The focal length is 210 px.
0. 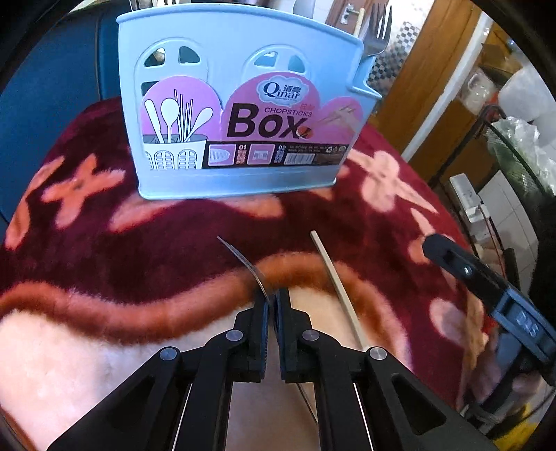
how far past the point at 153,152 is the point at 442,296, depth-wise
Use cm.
3.5 cm.
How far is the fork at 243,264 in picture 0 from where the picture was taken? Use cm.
13.0 cm.
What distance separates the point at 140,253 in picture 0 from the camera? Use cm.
11.7 cm.
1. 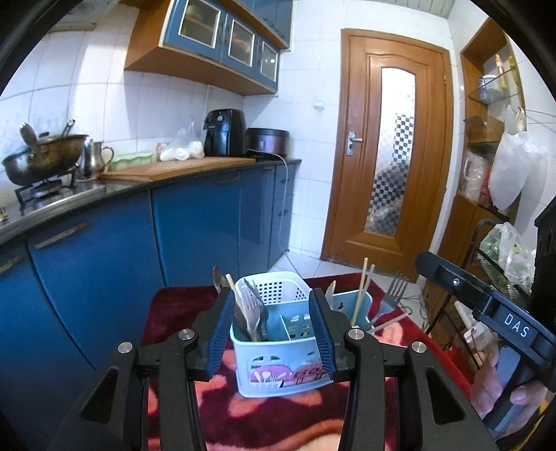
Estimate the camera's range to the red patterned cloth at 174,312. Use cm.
40.0 cm.
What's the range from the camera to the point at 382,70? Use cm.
103.9 cm.
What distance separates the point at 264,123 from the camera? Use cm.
154.8 cm.
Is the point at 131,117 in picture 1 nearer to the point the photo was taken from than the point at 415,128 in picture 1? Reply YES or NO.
YES.
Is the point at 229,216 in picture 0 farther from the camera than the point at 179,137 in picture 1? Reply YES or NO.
NO.
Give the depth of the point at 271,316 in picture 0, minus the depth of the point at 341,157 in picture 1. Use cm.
-131.3 cm.
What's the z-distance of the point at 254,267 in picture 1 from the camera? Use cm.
129.8 cm.
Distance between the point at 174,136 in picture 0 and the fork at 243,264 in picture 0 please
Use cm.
9.2 cm.
